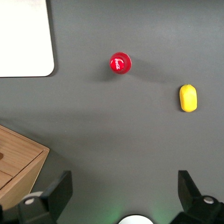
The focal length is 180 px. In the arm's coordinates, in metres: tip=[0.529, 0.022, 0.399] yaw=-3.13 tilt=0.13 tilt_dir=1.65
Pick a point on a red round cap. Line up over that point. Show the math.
Red round cap: at (121, 63)
Going straight down, the gripper lands at: (130, 95)
Gap right in the picture: about -0.012 m
Gap up in the picture: about 0.094 m
Picture right, in the arm's axes = (cos(yaw), sin(yaw)) = (cos(-3.13), sin(-3.13)) = (-1.000, -0.012)
Picture up, in the arm's axes = (-sin(yaw), cos(yaw)) = (0.012, -1.000)
Move = gap right * picture right + gap up * picture up = -0.012 * (-1.000, -0.012) + 0.094 * (0.012, -1.000) = (0.013, -0.094) m
Target = tip + move = (0.529, 0.022) + (0.013, -0.094) = (0.542, -0.072) m
Distance to move = sqrt(0.013^2 + (-0.094)^2) = 0.095 m
Already lined up (within 0.02 m)? 0.095 >= 0.02, so no
